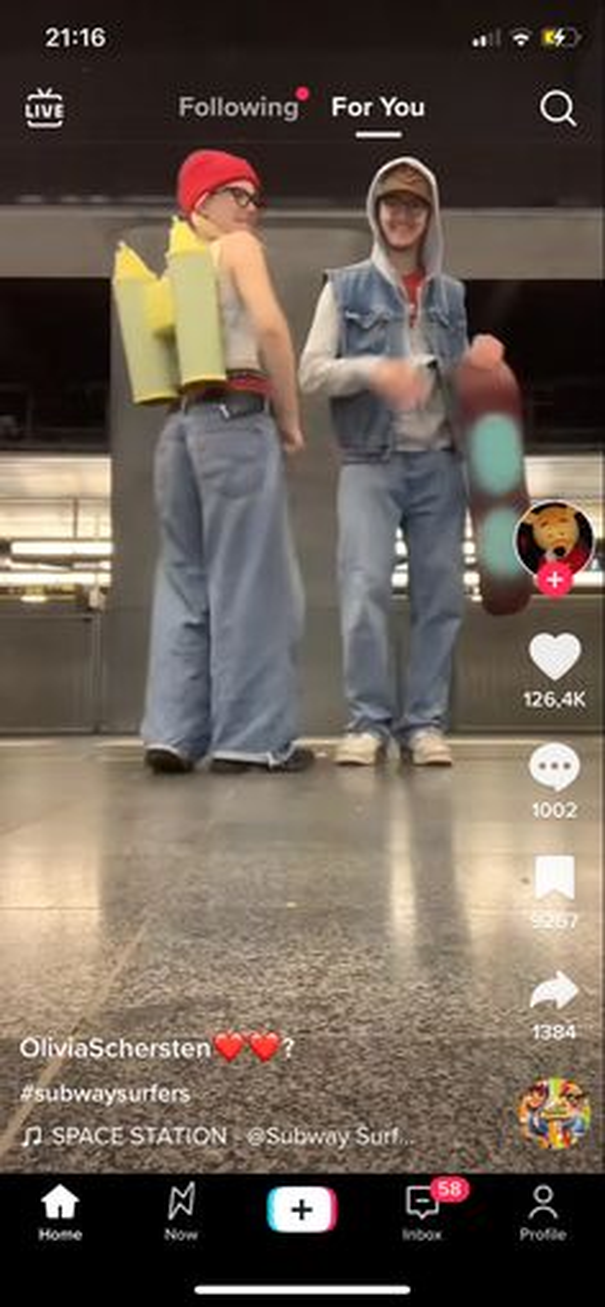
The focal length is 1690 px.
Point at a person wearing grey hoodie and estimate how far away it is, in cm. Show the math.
Position in the image: (398, 460)
Edges: (393, 162), (403, 757)
Span in pixels = sqrt((403 - 393)**2 + (757 - 162)**2) = 595 px
Real span ~ 172.3 cm
Depth = focal length * real span / span in pixels = 1690 * 172.3 / 595 = 489.4 cm
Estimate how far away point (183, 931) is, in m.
4.615
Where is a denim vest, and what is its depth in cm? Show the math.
Position in the image: (388, 342)
Edges: (352, 462), (403, 293)
Span in pixels = sqrt((403 - 352)**2 + (462 - 293)**2) = 177 px
Real span ~ 51.1 cm
Depth = focal length * real span / span in pixels = 1690 * 51.1 / 177 = 487.9 cm
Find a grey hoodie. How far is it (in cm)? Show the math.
Position in the image: (362, 365)
Edges: (393, 160), (398, 447)
Span in pixels = sqrt((398 - 393)**2 + (447 - 160)**2) = 287 px
Real span ~ 82.4 cm
Depth = focal length * real span / span in pixels = 1690 * 82.4 / 287 = 485.2 cm
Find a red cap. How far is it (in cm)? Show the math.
Position in the image: (211, 175)
Edges: (178, 188), (247, 162)
Span in pixels = sqrt((247 - 178)**2 + (188 - 162)**2) = 74 px
Real span ~ 20.2 cm
Depth = focal length * real span / span in pixels = 1690 * 20.2 / 74 = 461.3 cm
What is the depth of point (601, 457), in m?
4.651
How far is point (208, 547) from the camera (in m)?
5.054
